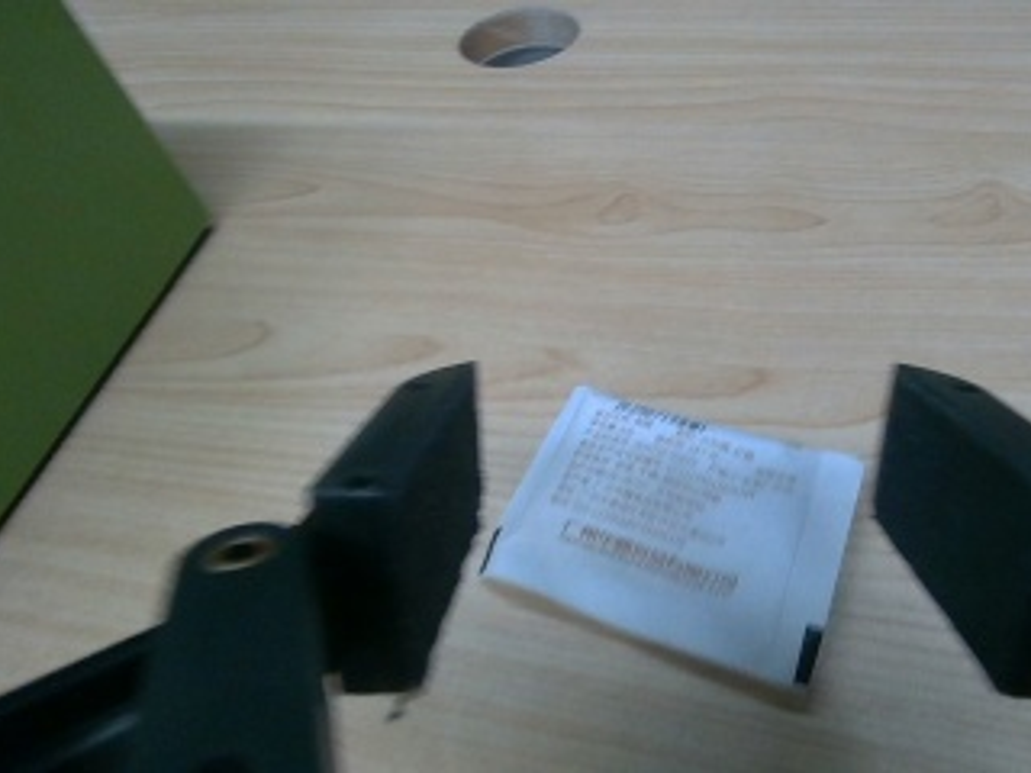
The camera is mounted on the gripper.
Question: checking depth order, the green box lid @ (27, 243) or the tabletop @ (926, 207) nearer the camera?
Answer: the green box lid

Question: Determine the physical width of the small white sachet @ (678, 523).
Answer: 0.046 meters

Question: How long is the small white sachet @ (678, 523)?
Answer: 0.065 meters

